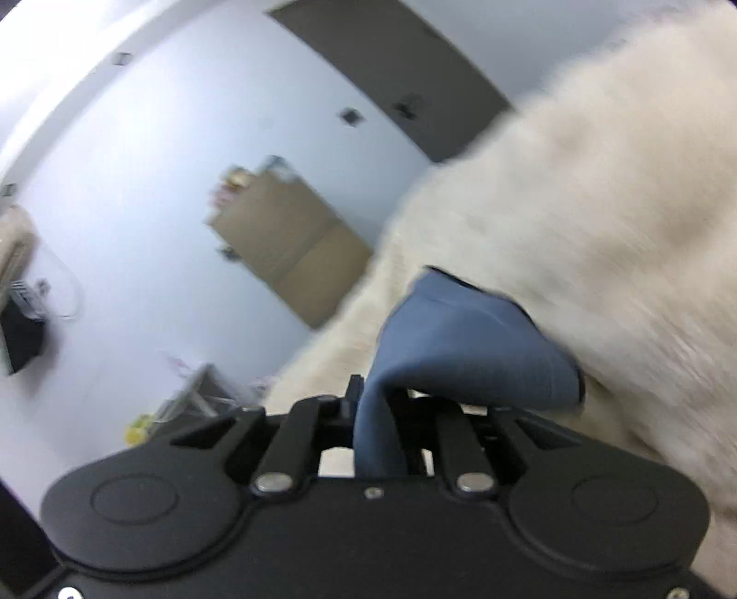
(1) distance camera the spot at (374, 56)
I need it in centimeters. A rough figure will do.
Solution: 162 cm
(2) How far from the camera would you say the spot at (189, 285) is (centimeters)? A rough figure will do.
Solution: 147 cm
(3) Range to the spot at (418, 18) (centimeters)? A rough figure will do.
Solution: 165 cm
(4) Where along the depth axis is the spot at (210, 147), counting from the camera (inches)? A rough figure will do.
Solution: 57 in
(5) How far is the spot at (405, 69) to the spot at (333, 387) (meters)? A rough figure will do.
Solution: 1.92 m
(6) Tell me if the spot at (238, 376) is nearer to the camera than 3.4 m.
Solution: yes
